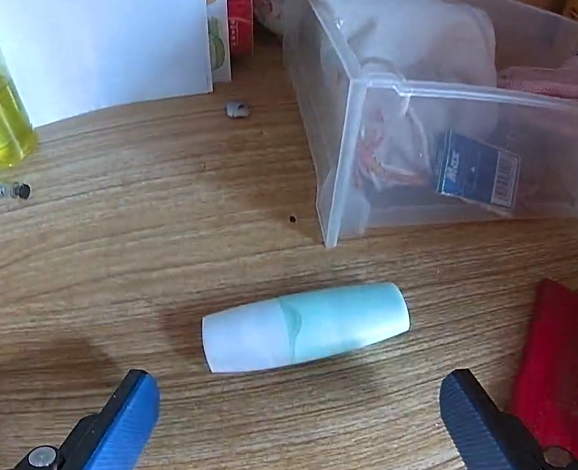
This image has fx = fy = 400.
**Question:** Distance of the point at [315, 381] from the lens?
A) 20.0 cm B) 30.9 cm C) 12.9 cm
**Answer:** C

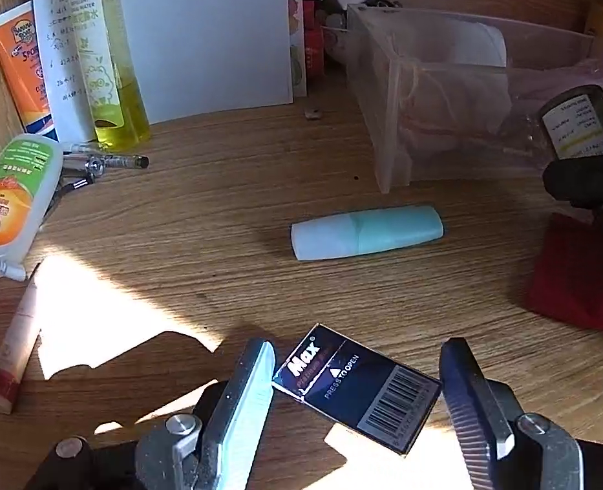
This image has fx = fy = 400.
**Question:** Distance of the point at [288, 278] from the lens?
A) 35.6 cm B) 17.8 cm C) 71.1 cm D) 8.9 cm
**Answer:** B

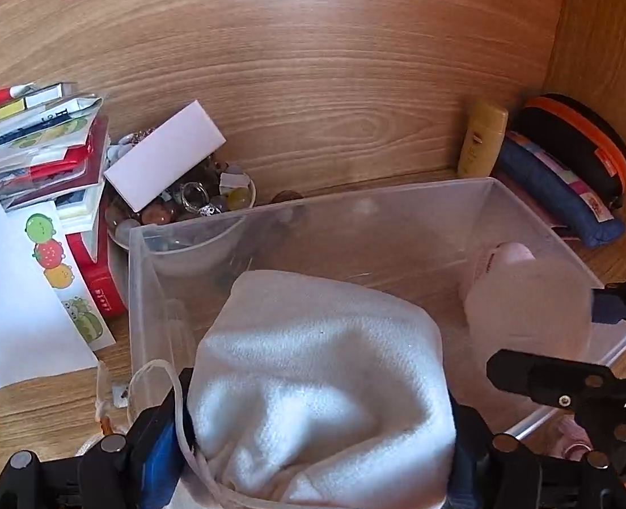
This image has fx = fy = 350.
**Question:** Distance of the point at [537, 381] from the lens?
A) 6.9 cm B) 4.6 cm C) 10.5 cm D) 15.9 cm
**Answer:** C

